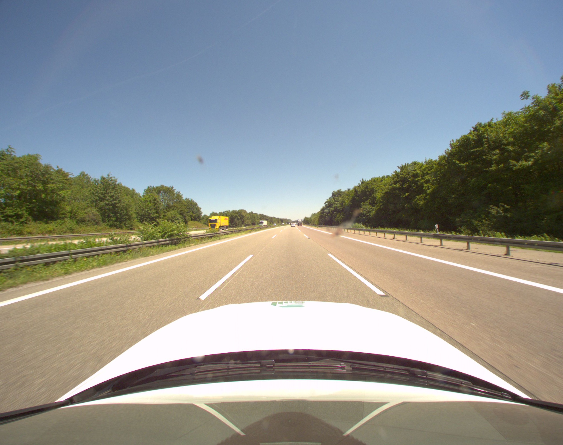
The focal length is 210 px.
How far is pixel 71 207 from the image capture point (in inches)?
1303

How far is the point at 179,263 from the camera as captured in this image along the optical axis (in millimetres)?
8365

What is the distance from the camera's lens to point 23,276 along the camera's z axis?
611cm

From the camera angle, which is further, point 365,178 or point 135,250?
point 365,178

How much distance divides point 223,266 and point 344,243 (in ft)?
33.8

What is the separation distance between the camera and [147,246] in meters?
12.1

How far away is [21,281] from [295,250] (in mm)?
9774

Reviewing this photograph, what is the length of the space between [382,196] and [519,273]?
1434 inches

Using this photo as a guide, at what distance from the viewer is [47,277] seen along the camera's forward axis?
6256mm

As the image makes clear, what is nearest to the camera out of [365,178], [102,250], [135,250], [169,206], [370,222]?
[102,250]

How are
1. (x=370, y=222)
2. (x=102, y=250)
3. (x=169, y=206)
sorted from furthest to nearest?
(x=169, y=206), (x=370, y=222), (x=102, y=250)

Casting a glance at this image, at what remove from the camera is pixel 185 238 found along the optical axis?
53.4ft

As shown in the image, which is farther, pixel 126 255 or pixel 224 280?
pixel 126 255

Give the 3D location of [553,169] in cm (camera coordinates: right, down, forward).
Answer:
(2039, -390, 1603)

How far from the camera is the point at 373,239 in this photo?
61.4ft

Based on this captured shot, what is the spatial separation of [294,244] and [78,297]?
39.2ft

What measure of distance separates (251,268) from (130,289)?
3.36 m

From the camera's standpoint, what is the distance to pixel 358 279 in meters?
5.71

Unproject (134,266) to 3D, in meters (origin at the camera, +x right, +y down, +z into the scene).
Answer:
(-5.64, 1.68, 7.90)

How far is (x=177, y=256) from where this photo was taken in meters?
10.3

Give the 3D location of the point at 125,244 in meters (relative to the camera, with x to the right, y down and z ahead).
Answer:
(-7.88, 1.11, 10.35)

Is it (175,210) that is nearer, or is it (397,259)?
(397,259)

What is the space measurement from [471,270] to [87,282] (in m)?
11.1
